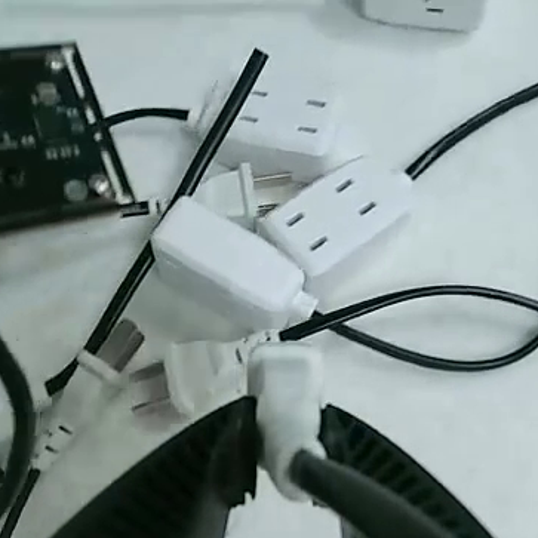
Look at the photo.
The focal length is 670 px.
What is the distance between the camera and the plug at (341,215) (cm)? about 22.6 cm
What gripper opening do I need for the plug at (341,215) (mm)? about 29 mm
